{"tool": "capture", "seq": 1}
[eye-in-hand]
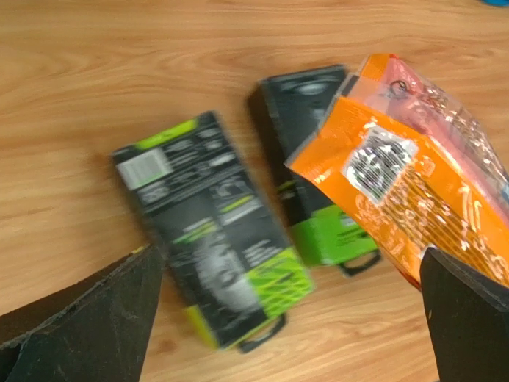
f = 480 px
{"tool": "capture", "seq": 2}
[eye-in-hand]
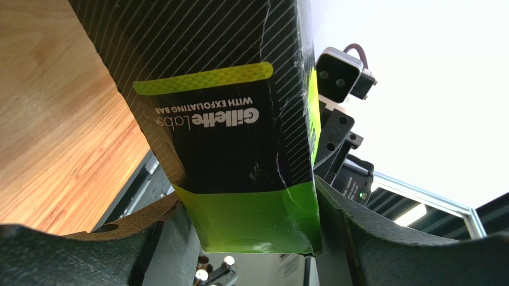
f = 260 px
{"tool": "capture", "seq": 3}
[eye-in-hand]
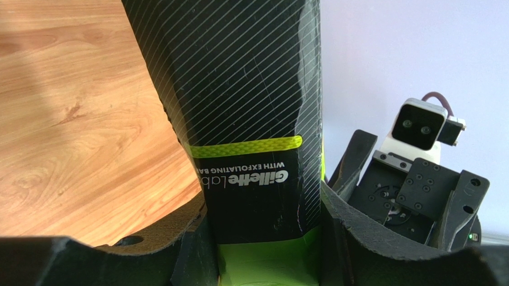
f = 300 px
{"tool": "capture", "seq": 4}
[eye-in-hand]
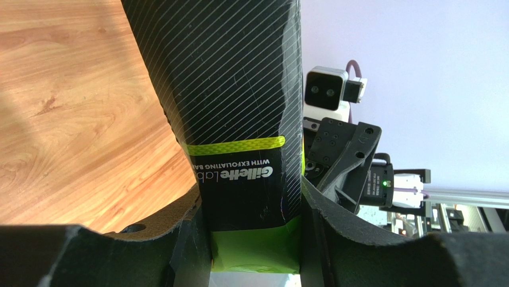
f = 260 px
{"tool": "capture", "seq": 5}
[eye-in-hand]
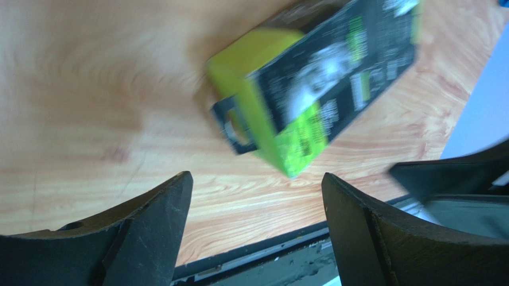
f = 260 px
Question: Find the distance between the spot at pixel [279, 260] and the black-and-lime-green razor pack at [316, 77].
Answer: 26.9cm

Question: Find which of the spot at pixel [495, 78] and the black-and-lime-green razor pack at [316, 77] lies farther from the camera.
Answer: The spot at pixel [495, 78]

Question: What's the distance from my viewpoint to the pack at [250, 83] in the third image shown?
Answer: 7.4cm

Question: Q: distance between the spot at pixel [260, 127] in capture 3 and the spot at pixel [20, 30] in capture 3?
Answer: 24.6cm

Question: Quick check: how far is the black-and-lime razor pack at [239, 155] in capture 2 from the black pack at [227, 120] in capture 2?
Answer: 1.3cm

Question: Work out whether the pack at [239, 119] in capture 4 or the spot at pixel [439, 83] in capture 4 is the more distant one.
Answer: The spot at pixel [439, 83] in capture 4

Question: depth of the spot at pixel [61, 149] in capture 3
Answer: 25.8cm

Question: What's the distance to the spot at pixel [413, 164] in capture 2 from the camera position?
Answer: 80.7cm

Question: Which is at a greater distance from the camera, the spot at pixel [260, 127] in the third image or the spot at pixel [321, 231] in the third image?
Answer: The spot at pixel [321, 231] in the third image

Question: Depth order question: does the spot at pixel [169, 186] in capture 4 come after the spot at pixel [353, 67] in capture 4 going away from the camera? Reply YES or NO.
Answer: NO

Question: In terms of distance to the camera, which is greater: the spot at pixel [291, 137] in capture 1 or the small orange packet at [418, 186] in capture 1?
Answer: The spot at pixel [291, 137] in capture 1

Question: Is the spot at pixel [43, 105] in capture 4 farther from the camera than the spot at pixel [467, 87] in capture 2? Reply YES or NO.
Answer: NO

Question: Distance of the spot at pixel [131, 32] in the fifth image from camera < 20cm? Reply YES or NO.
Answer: YES

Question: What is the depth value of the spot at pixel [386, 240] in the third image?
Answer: 7.1cm

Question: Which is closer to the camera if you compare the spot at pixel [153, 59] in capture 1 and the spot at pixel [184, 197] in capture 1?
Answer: The spot at pixel [184, 197] in capture 1

